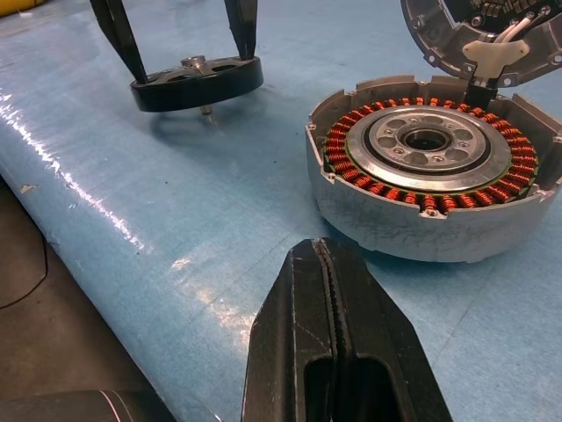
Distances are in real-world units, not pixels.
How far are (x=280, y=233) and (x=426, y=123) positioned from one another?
0.079 metres

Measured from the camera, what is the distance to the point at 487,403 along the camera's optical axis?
100mm

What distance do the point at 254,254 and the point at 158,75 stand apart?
14.9 cm

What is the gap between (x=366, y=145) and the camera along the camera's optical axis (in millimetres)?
145

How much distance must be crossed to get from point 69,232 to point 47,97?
19.0cm

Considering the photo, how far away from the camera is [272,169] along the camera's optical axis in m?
0.188

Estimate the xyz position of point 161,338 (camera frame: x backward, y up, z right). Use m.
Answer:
(-0.128, -0.047, -0.042)

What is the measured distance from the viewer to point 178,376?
0.118 meters

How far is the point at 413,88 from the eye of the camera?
0.555 feet

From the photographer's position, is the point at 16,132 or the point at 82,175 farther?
the point at 16,132

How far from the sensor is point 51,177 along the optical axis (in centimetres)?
21.1

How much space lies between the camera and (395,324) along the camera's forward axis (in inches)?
2.63

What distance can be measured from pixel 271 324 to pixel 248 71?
0.181 metres

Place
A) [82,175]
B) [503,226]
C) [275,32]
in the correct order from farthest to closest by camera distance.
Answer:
[275,32] > [82,175] > [503,226]

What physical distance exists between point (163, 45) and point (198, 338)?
1.088ft

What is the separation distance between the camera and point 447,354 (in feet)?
0.363

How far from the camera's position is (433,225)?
108mm

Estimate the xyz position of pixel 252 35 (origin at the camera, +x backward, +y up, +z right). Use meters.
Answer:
(-0.224, 0.114, -0.015)

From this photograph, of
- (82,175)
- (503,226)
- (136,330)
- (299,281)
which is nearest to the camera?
(299,281)

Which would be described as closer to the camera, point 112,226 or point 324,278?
point 324,278

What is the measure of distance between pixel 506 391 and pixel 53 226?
8.13 inches

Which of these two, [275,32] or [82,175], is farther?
[275,32]

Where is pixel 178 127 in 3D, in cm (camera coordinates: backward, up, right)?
(-23.3, 5.6, -6.5)
